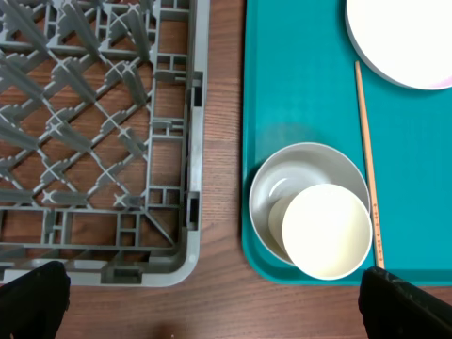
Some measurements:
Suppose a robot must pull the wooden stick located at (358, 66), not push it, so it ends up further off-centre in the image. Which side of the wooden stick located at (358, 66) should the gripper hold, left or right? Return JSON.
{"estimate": "right"}

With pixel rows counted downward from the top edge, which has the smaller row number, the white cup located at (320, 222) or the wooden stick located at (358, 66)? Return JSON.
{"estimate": "the wooden stick"}

